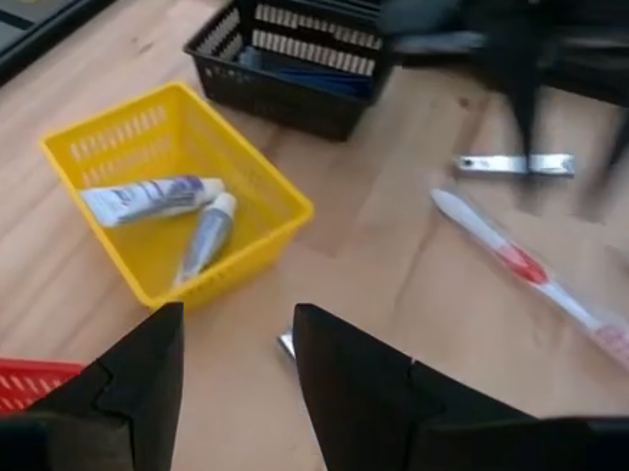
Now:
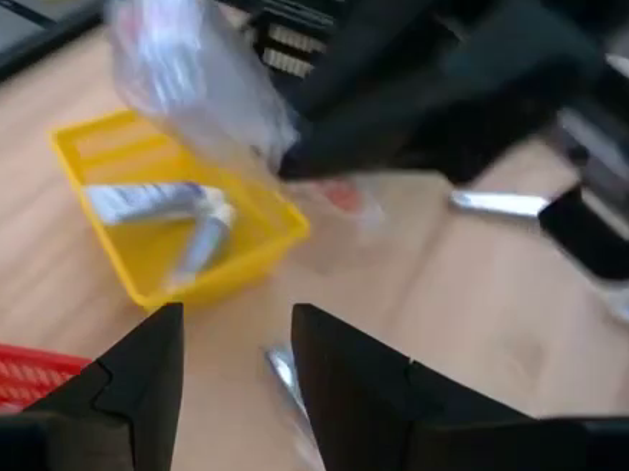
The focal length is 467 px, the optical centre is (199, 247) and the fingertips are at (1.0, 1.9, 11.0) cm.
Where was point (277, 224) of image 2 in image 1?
[280, 210]
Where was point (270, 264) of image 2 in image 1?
[276, 252]
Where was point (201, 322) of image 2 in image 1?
[208, 316]
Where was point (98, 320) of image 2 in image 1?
[108, 325]
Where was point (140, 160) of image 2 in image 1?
[135, 157]
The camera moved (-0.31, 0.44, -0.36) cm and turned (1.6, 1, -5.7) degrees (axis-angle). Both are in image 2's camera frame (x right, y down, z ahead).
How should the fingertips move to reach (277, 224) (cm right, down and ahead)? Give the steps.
In image 1: (280, 210)
Lens distortion: small
With the camera's turn undone = (280, 210) rotated by (-1.6, -1, 5.7) degrees = (274, 231)
Disparity in y = 231 - 224 = 7 px, too small to triangulate
Estimated depth ≈ 29.5 cm
Right of the camera = (x - centre x) × depth / focal length = (277 - 199) × 29.5 / 467 = 4.9 cm
Down from the camera = (y - centre y) × depth / focal length = (224 - 247) × 29.5 / 467 = -1.5 cm
From the fingertips = (right, down, depth) - fingertips = (4.9, -1.5, 29.5) - (1.0, 1.9, 11.0) = (3.9, -3.4, 18.5) cm
Would the fingertips close on that exact spot? no
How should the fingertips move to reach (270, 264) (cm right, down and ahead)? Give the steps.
In image 1: (276, 252)
Lens distortion: small
With the camera's turn undone = (276, 252) rotated by (-1.6, -1, 5.7) degrees = (266, 272)
Disparity in y = 272 - 264 = 8 px, too small to triangulate
Estimated depth ≈ 30.8 cm
Right of the camera = (x - centre x) × depth / focal length = (270 - 199) × 30.8 / 467 = 4.7 cm
Down from the camera = (y - centre y) × depth / focal length = (264 - 247) × 30.8 / 467 = 1.1 cm
From the fingertips = (right, down, depth) - fingertips = (4.7, 1.1, 30.8) - (1.0, 1.9, 11.0) = (3.7, -0.8, 19.8) cm
Would the fingertips close on that exact spot? no
